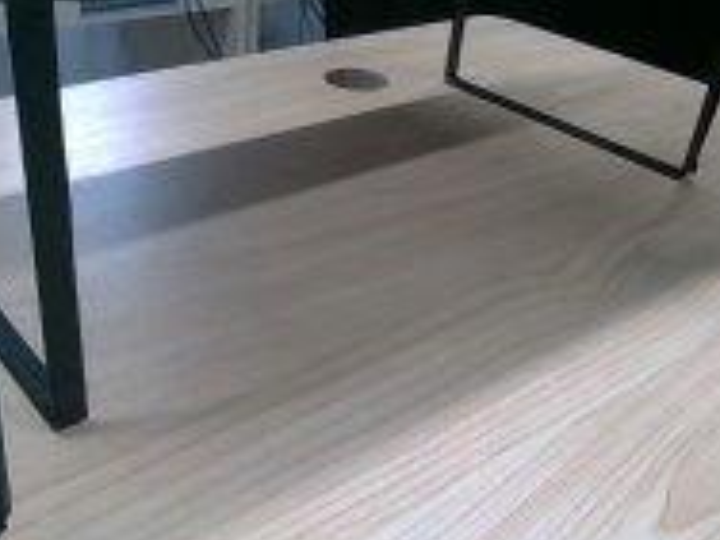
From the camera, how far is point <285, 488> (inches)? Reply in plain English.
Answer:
Point <285, 488> appears at a camera distance of 12.9 inches.
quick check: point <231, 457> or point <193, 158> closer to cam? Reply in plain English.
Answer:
Between point <231, 457> and point <193, 158>, the one closer to the camera is point <231, 457>.
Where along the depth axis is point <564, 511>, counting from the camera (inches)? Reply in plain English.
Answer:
Along the camera's viewing axis, point <564, 511> is 13.0 inches out.
